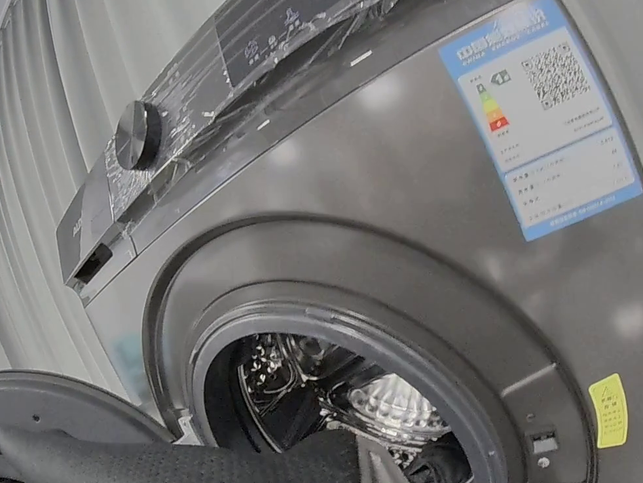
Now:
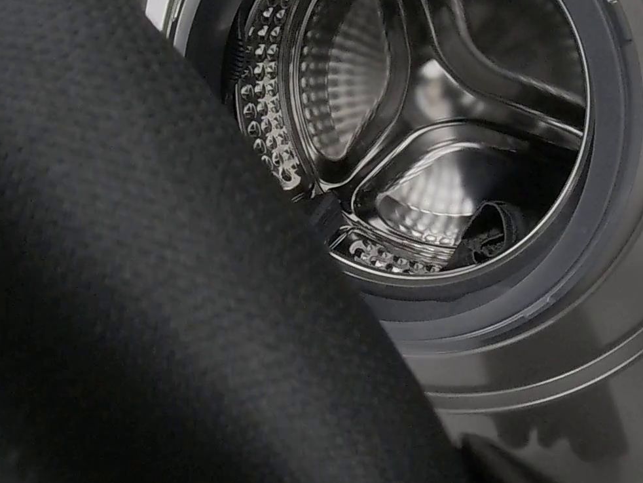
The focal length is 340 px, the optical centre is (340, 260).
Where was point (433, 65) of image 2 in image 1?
hidden
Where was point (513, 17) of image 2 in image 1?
hidden
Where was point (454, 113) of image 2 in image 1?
hidden
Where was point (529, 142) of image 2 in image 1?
hidden
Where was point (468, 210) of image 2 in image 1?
[425, 409]
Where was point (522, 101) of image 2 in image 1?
hidden
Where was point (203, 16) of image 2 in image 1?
[220, 354]
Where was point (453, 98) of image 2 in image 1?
hidden
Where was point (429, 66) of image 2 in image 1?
hidden
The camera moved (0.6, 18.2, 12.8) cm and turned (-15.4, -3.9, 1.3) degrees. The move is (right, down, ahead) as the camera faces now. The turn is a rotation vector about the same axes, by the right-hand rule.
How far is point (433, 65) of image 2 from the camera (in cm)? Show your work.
Same point in image 1: hidden, so can't triangulate
Depth by eye ≈ 38.8 cm
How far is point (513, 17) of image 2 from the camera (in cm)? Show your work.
Same point in image 1: hidden, so can't triangulate
Depth by eye ≈ 33.6 cm
